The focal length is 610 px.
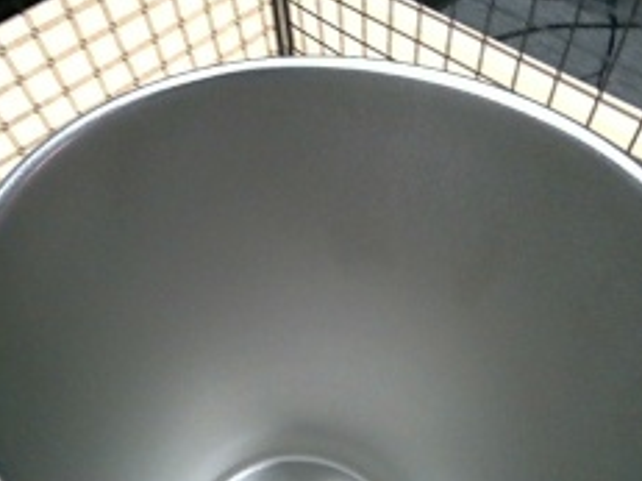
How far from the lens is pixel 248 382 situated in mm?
126

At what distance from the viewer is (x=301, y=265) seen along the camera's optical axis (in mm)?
117

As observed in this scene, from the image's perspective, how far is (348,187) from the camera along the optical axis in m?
0.106

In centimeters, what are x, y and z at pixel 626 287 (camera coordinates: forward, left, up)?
(8.5, -4.0, -0.6)

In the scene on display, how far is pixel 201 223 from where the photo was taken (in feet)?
0.337

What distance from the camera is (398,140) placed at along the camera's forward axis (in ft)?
0.327

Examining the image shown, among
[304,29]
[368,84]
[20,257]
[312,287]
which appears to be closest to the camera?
[20,257]

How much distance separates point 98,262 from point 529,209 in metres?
0.066

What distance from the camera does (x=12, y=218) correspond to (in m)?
0.073

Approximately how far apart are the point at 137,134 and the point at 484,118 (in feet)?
0.171

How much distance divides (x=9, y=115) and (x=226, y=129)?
34.2 cm

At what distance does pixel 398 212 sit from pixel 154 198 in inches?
1.64

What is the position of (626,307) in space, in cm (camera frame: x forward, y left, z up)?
(8.5, -4.0, -0.9)

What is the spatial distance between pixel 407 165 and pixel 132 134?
4.5cm

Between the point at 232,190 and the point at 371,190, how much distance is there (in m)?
0.024

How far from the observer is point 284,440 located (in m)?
0.135

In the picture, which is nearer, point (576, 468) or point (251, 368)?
point (576, 468)

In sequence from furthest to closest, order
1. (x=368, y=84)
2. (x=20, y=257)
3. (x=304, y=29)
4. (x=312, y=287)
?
(x=304, y=29)
(x=312, y=287)
(x=368, y=84)
(x=20, y=257)

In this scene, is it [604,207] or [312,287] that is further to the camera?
[312,287]

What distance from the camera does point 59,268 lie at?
0.082 metres

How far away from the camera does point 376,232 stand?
0.362 feet

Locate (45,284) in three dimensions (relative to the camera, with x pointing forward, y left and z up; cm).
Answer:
(7.9, 3.8, -0.6)

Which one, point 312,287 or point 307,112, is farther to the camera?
point 312,287
